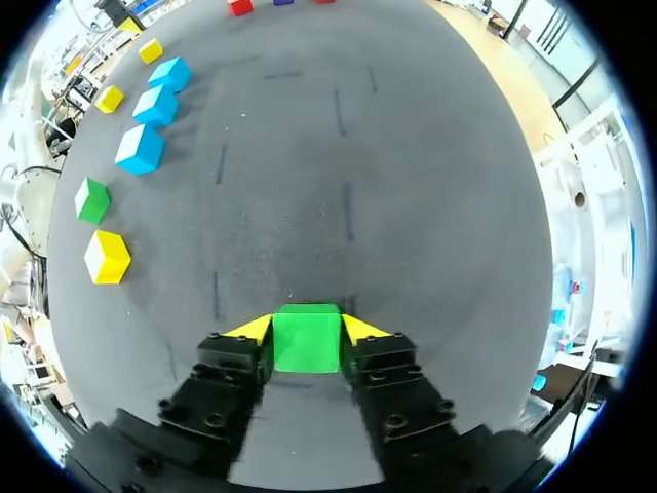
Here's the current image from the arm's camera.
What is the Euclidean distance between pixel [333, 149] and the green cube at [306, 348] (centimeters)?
11.7
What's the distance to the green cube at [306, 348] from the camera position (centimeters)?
8.6
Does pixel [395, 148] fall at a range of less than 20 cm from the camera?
yes
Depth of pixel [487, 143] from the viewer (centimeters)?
13.0
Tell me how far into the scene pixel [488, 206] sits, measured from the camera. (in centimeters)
12.3
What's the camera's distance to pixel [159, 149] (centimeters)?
13.6
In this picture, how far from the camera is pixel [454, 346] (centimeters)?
11.2
